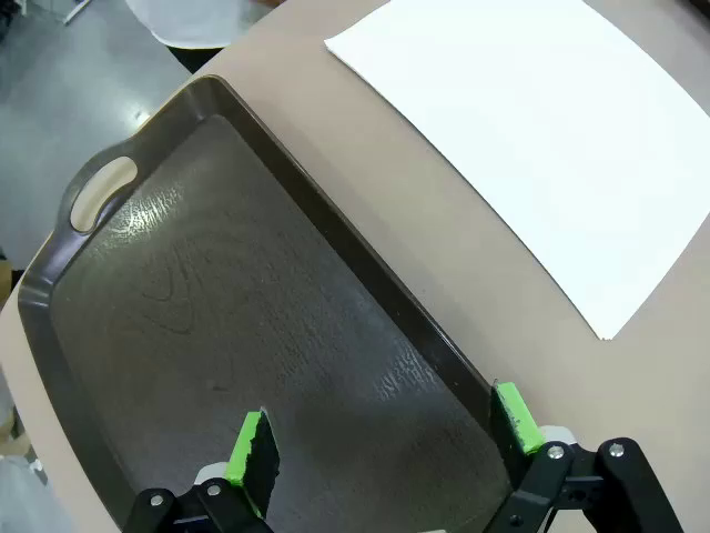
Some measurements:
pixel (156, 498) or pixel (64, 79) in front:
pixel (156, 498)
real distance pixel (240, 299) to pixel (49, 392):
19.3 cm
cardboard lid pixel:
not in frame
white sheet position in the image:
(544, 122)
